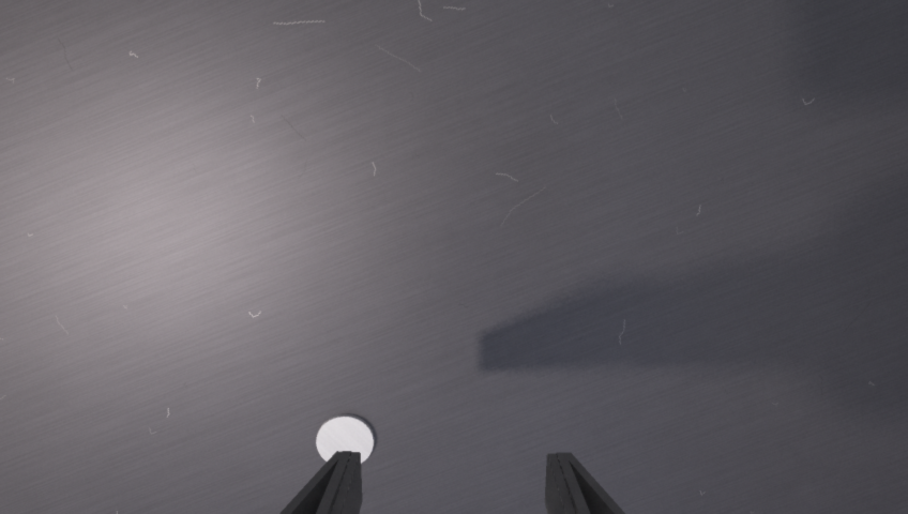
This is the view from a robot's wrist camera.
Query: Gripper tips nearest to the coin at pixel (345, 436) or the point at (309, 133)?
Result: The coin at pixel (345, 436)
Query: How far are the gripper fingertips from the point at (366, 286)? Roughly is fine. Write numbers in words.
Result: Three inches
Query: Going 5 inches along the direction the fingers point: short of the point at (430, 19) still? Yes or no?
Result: No
